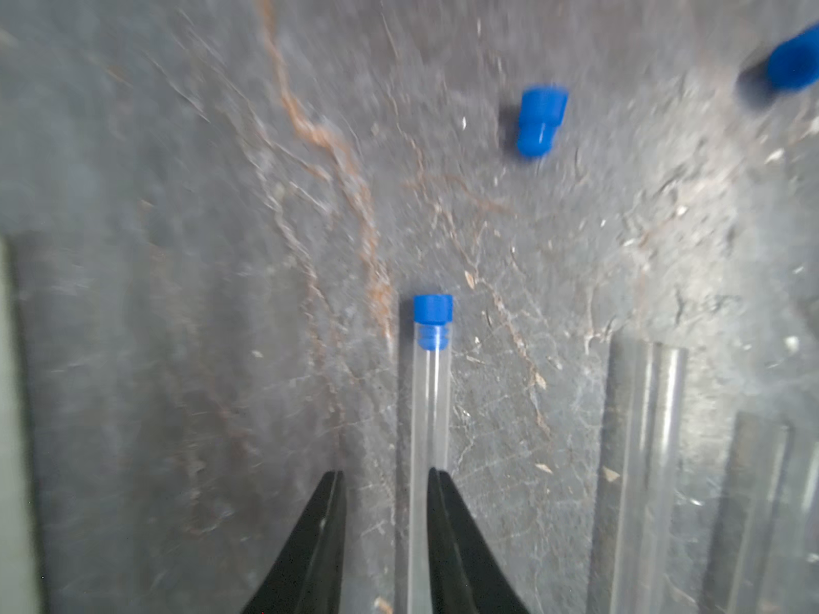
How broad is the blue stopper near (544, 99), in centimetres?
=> ~1.5 cm.
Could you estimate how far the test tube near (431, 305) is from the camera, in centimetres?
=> ~13.7 cm.
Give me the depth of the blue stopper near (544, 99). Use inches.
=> ~4.9 in.
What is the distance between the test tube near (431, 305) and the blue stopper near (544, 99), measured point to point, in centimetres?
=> ~8.2 cm.
